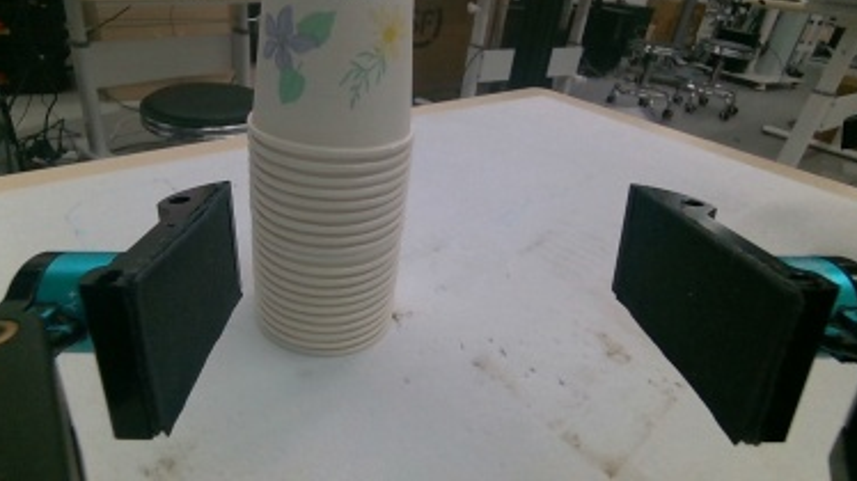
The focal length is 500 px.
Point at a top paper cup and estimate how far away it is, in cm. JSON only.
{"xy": [333, 79], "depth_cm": 17.7}
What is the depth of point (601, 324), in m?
0.279
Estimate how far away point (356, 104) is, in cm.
18.2
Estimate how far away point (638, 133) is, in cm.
60.0
